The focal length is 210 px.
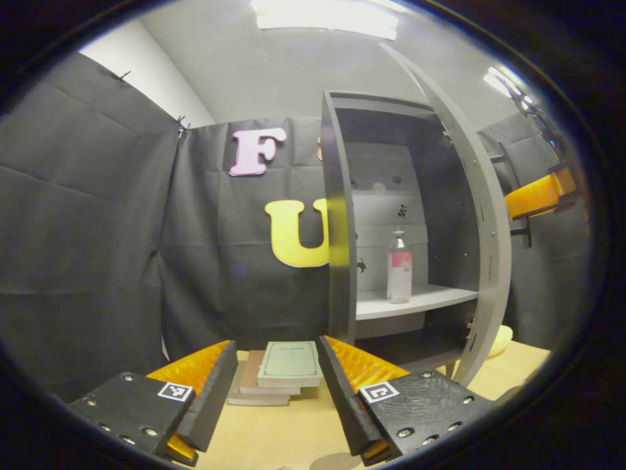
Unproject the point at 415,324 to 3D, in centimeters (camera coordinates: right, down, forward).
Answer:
(40.7, 37.4, 65.9)

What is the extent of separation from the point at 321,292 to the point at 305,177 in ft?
1.968

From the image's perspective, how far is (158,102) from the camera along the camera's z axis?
96.2 centimetres

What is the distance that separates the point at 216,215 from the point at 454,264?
3.248ft

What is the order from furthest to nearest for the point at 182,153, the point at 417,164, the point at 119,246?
the point at 182,153 > the point at 417,164 > the point at 119,246

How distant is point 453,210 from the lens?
1.834ft

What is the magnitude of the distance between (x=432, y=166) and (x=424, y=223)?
0.249m

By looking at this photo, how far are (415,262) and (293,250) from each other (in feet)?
1.635

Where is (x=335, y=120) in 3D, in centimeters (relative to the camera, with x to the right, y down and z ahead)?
(7.0, -32.9, 45.7)

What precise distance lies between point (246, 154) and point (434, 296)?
107.2 cm

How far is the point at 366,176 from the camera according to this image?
0.769 m

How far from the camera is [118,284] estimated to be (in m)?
0.492

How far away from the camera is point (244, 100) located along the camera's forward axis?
1.979m

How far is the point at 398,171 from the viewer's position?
2.563 ft

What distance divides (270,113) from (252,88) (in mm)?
546

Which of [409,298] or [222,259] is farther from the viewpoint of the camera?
[222,259]

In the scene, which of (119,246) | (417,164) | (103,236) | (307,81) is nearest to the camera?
(103,236)

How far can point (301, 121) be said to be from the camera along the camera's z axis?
3.542 feet

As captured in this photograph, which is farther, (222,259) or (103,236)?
(222,259)

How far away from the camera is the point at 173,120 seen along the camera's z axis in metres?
0.895

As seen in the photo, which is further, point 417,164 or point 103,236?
point 417,164

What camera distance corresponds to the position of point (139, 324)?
1.795 feet

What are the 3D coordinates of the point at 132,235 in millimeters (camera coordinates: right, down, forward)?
(-728, 3, 615)
